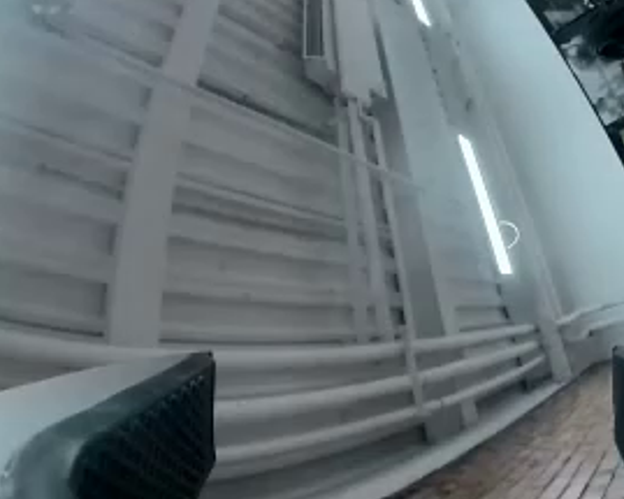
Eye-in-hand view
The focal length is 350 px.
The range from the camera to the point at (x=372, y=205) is 209.4 centimeters.
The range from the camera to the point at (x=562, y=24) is 321.2 centimeters.
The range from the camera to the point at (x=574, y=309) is 287.8 centimeters.
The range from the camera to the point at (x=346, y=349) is 142.4 centimeters.
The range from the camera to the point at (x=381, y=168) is 201.3 centimeters.
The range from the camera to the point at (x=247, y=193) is 189.5 centimeters.
